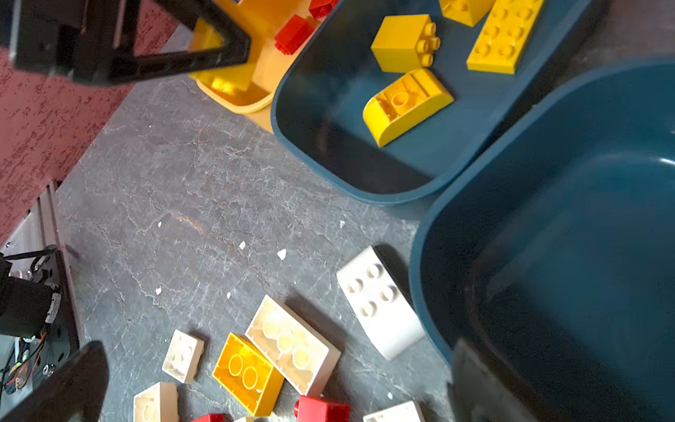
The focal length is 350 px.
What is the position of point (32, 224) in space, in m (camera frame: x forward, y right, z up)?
(0.578, -0.573, -0.027)

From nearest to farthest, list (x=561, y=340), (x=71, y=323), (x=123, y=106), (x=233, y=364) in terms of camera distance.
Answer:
(x=561, y=340), (x=233, y=364), (x=71, y=323), (x=123, y=106)

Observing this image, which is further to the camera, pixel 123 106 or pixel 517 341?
pixel 123 106

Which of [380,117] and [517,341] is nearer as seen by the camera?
[517,341]

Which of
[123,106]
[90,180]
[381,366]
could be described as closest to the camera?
[381,366]

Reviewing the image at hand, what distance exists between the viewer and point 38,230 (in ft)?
1.817

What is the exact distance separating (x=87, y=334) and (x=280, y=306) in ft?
0.941

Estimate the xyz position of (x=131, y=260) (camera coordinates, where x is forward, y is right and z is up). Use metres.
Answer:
(0.403, -0.252, -0.057)

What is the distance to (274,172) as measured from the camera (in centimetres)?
34.8

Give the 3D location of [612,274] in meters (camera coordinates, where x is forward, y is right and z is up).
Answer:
(0.213, 0.136, -0.028)

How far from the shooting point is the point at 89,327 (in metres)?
0.392

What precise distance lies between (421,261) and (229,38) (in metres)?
0.146

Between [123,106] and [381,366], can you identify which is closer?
[381,366]

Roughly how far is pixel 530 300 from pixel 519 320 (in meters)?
0.012

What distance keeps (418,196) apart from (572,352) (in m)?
0.102

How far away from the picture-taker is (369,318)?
24.0 cm

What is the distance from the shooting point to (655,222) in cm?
21.2

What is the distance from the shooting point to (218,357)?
301 millimetres

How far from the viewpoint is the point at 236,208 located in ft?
1.161

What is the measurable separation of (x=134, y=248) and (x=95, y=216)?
0.458 ft

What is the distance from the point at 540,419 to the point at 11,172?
814 millimetres

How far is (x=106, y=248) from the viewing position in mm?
437

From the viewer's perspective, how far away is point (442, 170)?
271 mm
